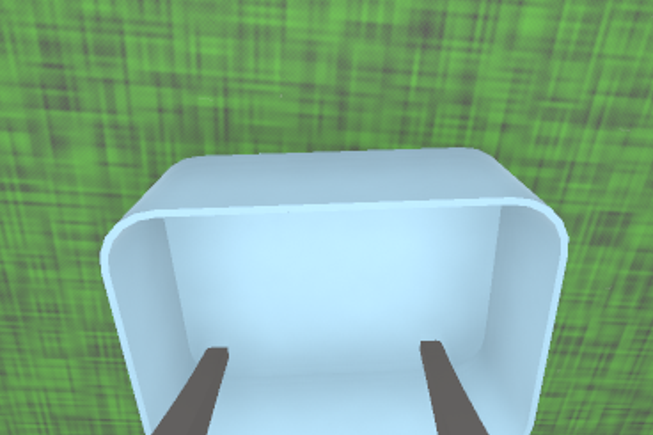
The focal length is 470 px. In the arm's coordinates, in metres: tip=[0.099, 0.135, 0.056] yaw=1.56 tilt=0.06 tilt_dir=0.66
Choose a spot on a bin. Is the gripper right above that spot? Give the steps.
Bin: at (336, 300)
Where the gripper would land: (323, 268)
Offset right in the picture ≈ 0.005 m
Offset up in the picture ≈ -0.018 m
Picture right, in the arm's axes = (cos(yaw), sin(yaw)) = (cos(1.56), sin(1.56)) = (0.011, 1.000)
Picture up, in the arm's axes = (-sin(yaw), cos(yaw)) = (-1.000, 0.011)
Move = offset right × picture right + offset up × picture up = 0.005 × (0.011, 1.000) + (-0.018) × (-1.000, 0.011) = (0.018, 0.005) m
Target = tip + move = (0.099, 0.135) + (0.018, 0.005) = (0.117, 0.140) m
Length of the move = √(0.018² + 0.005²) = 0.019 m
Lined up (within 0.02 m)? 0.019 < 0.02, so yes
